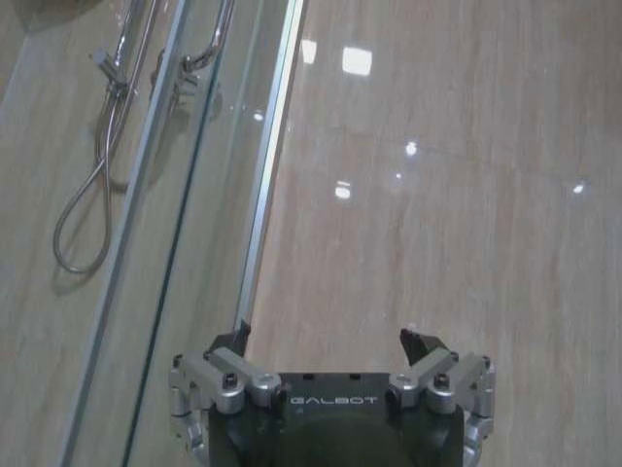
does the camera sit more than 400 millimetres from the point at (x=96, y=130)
Yes
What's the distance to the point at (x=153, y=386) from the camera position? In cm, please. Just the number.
42.7
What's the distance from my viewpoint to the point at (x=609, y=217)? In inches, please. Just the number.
31.6
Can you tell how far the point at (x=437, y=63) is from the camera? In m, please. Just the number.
0.926
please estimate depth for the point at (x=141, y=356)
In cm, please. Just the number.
41.1
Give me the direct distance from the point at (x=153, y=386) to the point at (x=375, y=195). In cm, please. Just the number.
61.9
